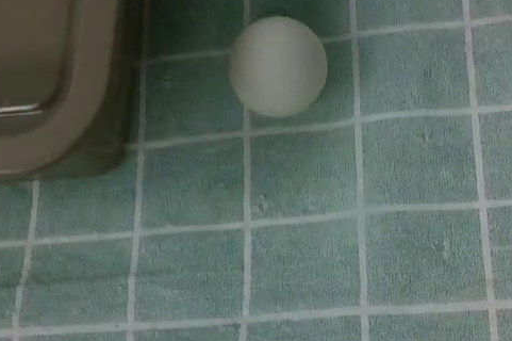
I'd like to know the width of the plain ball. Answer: The plain ball: about 4.0 cm.
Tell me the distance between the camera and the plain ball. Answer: I'd estimate 38.1 cm.
